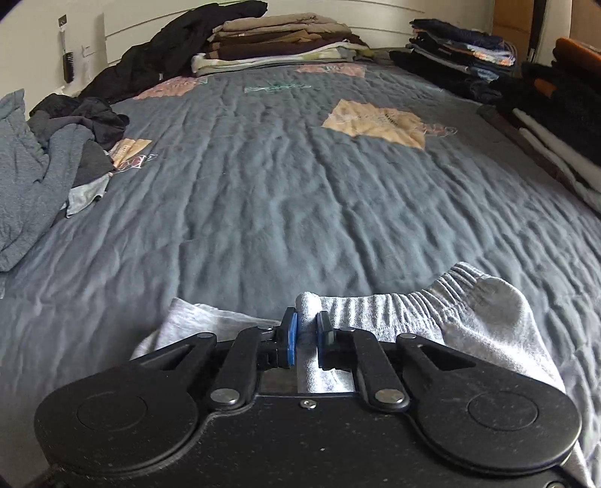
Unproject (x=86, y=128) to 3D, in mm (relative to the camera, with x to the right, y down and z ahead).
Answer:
(-362, -195, 321)

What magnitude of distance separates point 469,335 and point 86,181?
498mm

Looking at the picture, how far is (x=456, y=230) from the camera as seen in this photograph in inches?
11.06

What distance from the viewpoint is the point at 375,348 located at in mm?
87

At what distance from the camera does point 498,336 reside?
0.520 ft

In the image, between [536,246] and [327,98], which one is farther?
[327,98]

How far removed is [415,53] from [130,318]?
1.21m

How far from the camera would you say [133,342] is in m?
0.18

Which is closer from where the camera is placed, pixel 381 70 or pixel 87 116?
pixel 87 116

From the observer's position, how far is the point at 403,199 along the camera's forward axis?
31.6cm

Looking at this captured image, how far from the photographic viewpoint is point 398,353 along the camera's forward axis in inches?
3.45

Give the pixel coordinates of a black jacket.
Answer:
(180,49)

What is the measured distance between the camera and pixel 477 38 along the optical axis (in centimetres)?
61.1

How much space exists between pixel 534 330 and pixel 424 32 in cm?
110.9

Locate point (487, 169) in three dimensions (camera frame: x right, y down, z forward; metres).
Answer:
(0.290, -0.126, 0.373)

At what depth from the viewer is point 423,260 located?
0.823ft

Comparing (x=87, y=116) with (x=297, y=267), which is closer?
(x=297, y=267)

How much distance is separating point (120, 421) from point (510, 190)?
471mm
